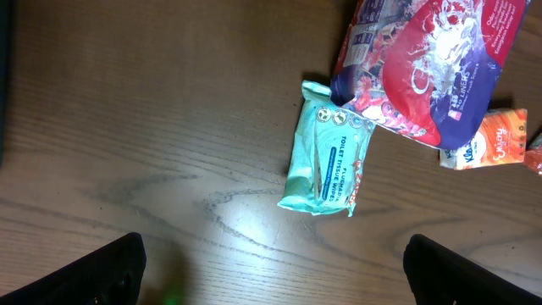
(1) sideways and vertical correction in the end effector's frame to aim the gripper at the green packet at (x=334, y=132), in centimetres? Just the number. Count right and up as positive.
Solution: +5.5, -2.0
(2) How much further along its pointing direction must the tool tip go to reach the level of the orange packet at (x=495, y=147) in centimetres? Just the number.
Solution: 16.6
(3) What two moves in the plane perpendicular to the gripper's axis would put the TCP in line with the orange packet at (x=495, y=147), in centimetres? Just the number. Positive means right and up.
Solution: +21.3, -3.8
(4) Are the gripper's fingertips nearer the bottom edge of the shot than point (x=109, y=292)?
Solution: no
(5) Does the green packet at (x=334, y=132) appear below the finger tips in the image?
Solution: no
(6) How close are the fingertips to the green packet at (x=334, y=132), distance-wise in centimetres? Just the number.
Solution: 16.9
